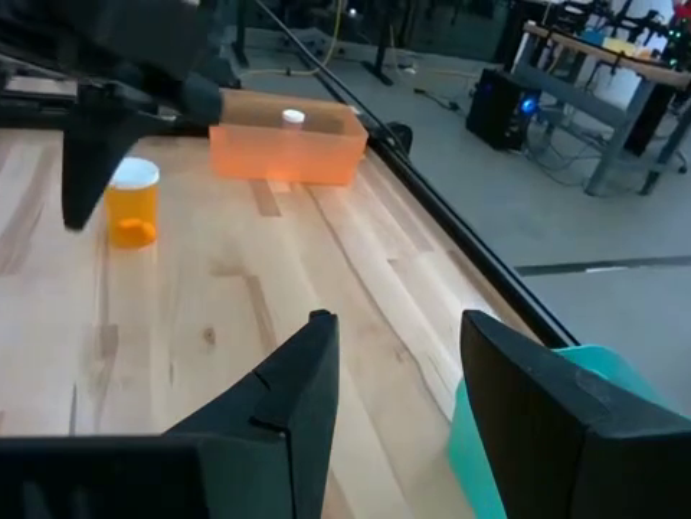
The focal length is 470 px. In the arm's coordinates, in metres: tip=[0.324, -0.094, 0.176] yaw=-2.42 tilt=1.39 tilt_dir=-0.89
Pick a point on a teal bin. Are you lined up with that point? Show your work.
Teal bin: at (478, 480)
Spot straight below the gripper: below the image
Offset right in the image ≈ 0.087 m
Offset up in the image ≈ 0.074 m
Image right, in the arm's axes = (cos(yaw), sin(yaw)) = (cos(-2.42), sin(-2.42)) = (-0.751, -0.661)
Image up, in the arm's axes = (-sin(yaw), cos(yaw)) = (0.661, -0.751)
Move = offset right × image right + offset up × image up = 0.087 × (-0.751, -0.661) + 0.074 × (0.661, -0.751) = (-0.016, -0.113) m
Target = tip + move = (0.324, -0.094) + (-0.016, -0.113) = (0.308, -0.207) m
Length of the move = √((-0.016)² + (-0.113)²) = 0.114 m
Lined up (within 0.02 m)? 0.114 ≥ 0.02, so no
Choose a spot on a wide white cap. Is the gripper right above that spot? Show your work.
Wide white cap: at (136, 175)
Spot straight below the gripper: below the image
Offset right in the image ≈ -0.182 m
Offset up in the image ≈ 0.280 m
Image right, in the arm's axes = (cos(yaw), sin(yaw)) = (cos(-2.42), sin(-2.42)) = (-0.751, -0.661)
Image up, in the arm's axes = (-sin(yaw), cos(yaw)) = (0.661, -0.751)
Move = offset right × image right + offset up × image up = -0.182 × (-0.751, -0.661) + 0.280 × (0.661, -0.751) = (0.322, -0.090) m
Target = tip + move = (0.324, -0.094) + (0.322, -0.090) = (0.646, -0.184) m
Length of the move = √(0.322² + (-0.090)²) = 0.334 m
Lined up (within 0.02 m)? 0.334 ≥ 0.02, so no
